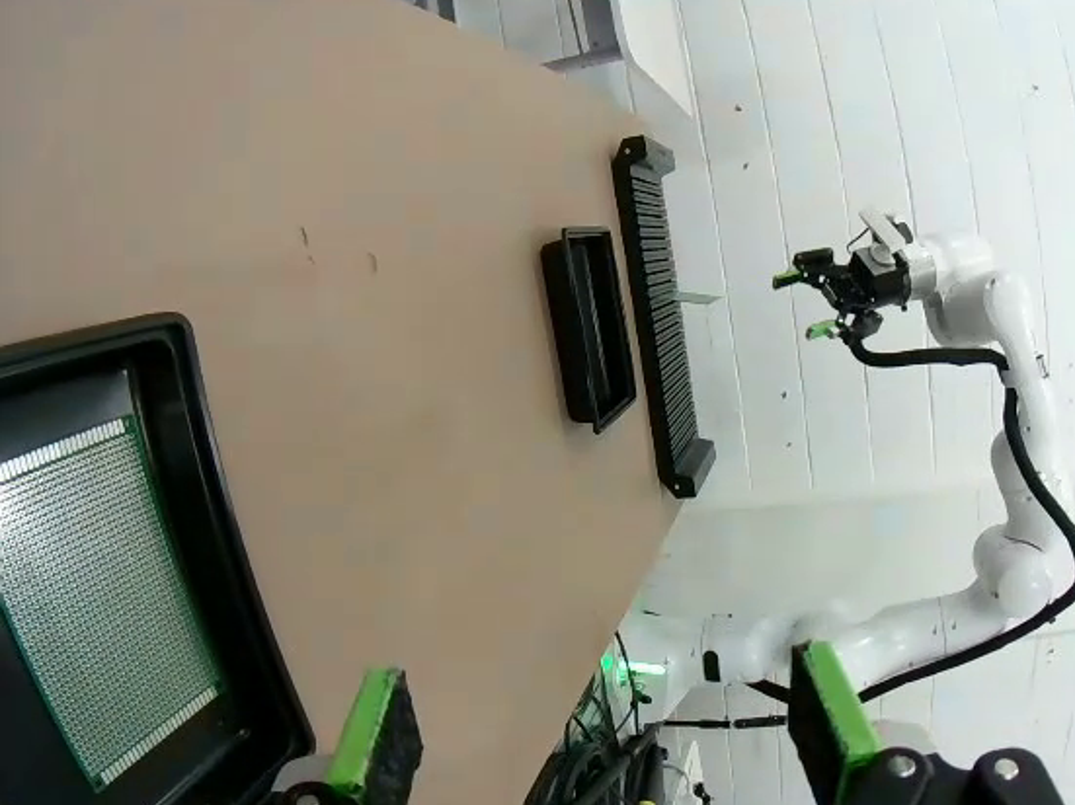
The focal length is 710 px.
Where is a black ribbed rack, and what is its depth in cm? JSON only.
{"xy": [644, 160], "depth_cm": 85.1}
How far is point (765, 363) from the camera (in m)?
2.070
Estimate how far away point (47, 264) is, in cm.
18.3
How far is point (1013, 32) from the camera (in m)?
1.590
